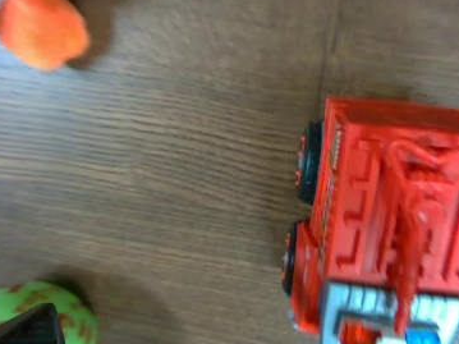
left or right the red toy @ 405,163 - right
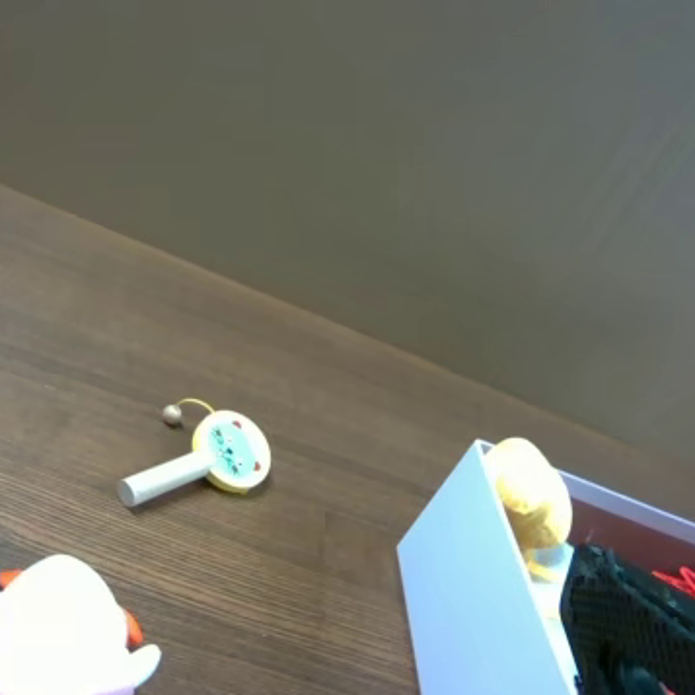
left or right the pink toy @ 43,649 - left
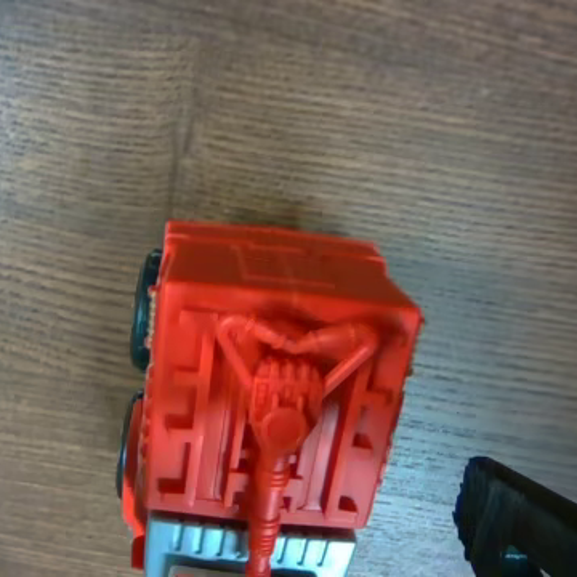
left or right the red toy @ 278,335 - right
